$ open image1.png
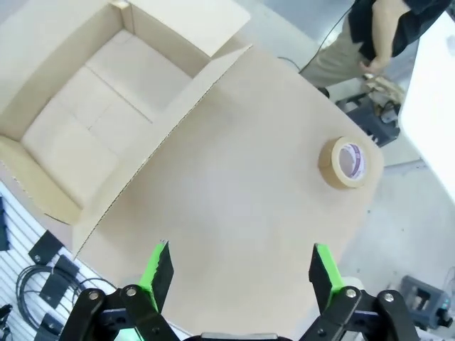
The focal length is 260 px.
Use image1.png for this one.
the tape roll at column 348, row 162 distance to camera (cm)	51.9
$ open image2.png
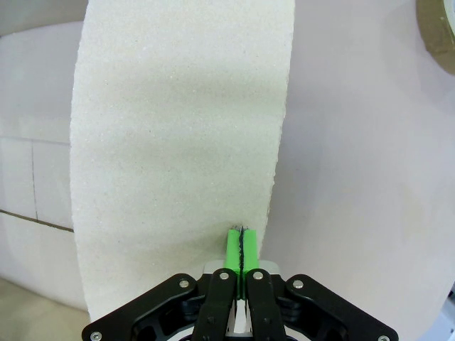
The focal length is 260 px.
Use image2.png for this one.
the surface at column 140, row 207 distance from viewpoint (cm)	13.0
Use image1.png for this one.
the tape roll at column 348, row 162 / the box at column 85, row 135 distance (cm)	54.9
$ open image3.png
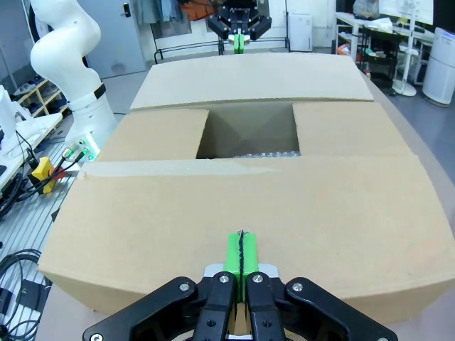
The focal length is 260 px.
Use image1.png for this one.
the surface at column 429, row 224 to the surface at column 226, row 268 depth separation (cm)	128.0
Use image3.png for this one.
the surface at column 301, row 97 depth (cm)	31.2
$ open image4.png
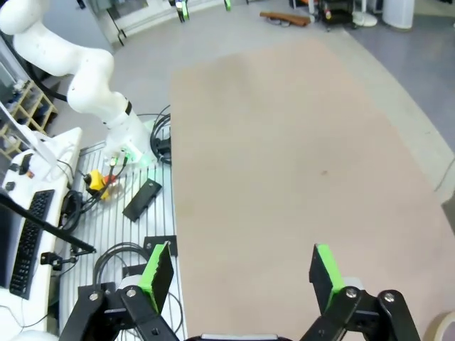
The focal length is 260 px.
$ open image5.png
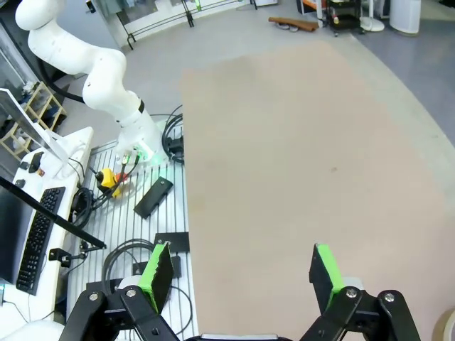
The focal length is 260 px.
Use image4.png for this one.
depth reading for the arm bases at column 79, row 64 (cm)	63.4
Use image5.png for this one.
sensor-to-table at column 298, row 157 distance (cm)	60.4
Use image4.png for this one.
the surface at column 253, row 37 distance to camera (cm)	261.7
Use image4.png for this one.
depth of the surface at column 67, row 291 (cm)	68.1
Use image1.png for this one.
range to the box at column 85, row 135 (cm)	45.0
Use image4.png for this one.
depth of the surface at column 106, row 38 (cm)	317.4
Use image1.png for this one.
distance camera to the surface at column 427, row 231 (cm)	174.6
